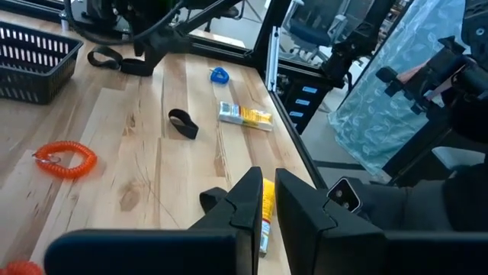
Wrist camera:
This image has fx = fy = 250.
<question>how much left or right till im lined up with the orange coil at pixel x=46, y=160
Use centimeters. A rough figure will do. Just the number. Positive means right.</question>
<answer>-22</answer>
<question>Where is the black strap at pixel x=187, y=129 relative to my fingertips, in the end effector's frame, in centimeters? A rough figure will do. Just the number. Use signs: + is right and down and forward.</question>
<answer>-9, 5, 24</answer>
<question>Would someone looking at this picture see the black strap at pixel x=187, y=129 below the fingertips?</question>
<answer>no</answer>
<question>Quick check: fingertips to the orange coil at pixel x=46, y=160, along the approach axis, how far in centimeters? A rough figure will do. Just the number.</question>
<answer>13</answer>
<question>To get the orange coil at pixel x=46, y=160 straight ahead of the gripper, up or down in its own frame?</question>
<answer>down</answer>
